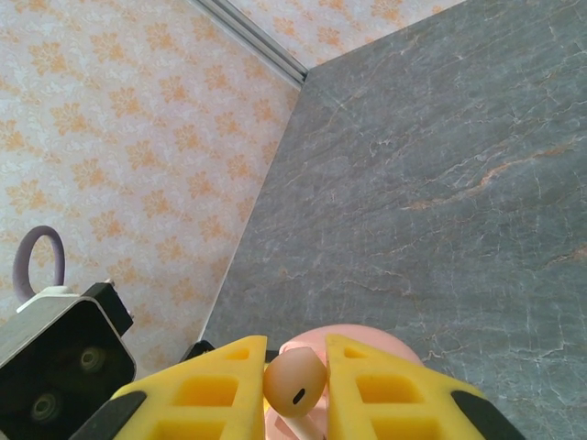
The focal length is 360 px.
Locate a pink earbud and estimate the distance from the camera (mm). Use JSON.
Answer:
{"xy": [295, 383], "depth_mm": 88}

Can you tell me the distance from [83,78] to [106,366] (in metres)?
0.626

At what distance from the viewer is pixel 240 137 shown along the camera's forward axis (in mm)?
778

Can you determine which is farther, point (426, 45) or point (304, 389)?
point (426, 45)

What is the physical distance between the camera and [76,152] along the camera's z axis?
1.984ft

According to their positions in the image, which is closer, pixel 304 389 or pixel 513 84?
pixel 304 389

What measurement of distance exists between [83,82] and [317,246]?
1.585 feet

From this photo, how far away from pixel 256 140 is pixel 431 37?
0.412 metres

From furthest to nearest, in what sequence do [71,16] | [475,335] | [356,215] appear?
1. [71,16]
2. [356,215]
3. [475,335]

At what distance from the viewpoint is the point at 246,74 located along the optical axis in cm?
77.3

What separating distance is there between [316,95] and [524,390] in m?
0.588

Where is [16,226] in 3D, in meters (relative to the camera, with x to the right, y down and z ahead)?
(-0.446, 0.016, 0.565)

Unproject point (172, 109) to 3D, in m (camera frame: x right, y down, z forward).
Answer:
(-0.240, -0.208, 0.691)

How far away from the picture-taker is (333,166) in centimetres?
57.1

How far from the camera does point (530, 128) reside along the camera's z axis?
0.348m

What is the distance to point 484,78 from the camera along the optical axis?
41.5 centimetres

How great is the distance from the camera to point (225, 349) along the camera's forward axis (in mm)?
80

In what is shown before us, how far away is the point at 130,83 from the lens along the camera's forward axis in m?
0.644
